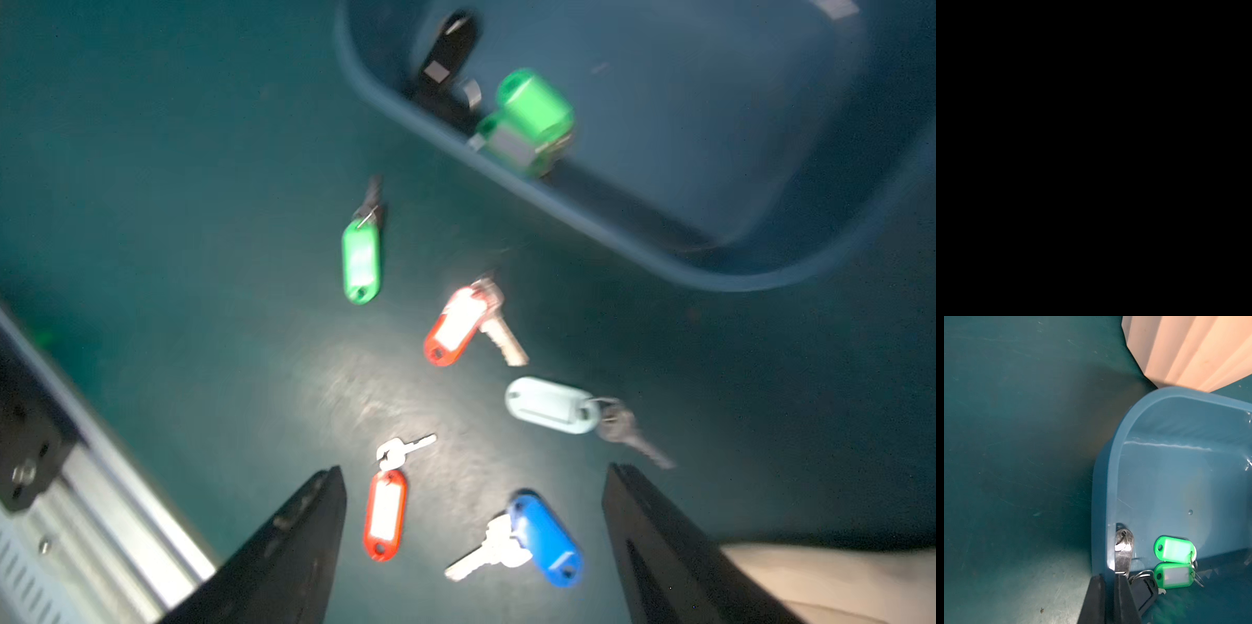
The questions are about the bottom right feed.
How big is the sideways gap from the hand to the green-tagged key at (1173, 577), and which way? 6.2 cm to the right
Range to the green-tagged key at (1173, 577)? 17.4 cm
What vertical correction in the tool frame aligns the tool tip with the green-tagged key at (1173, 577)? 7.6 cm down
